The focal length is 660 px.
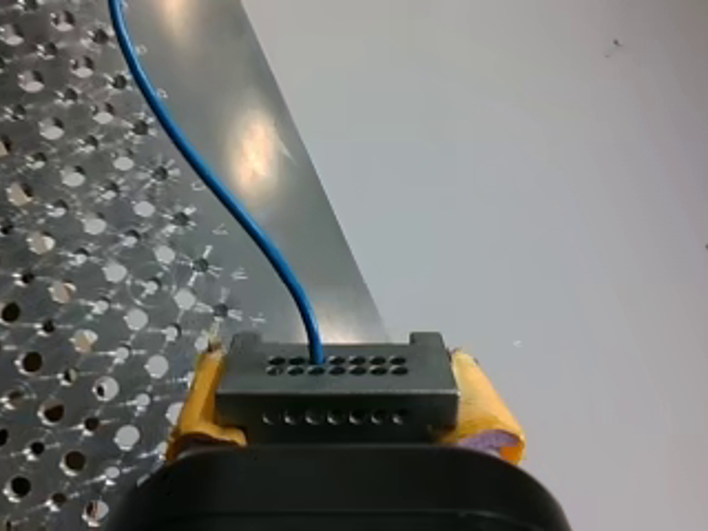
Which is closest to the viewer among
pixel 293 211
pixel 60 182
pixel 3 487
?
pixel 3 487

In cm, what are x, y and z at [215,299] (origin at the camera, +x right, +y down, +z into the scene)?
(-5.5, 1.4, 26.3)

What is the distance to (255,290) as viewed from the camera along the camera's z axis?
0.881 feet

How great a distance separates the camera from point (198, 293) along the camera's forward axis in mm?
261

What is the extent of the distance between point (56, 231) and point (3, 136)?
41 millimetres

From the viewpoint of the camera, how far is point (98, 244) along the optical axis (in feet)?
0.825

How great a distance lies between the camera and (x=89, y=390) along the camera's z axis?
24.2 cm

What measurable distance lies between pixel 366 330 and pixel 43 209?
13.6 centimetres

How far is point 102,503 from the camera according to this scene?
237mm

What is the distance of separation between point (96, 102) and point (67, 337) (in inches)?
3.63

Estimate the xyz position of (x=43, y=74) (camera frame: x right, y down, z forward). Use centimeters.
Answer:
(-12.0, -7.4, 25.6)

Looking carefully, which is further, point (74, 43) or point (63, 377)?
point (74, 43)

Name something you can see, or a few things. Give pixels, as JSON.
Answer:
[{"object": "connector", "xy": [337, 392]}]

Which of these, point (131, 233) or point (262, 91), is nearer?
point (131, 233)

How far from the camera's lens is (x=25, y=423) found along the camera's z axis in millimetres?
233

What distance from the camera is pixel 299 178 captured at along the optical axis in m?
0.283

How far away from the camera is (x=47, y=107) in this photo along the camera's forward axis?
254mm

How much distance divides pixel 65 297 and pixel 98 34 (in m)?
0.106
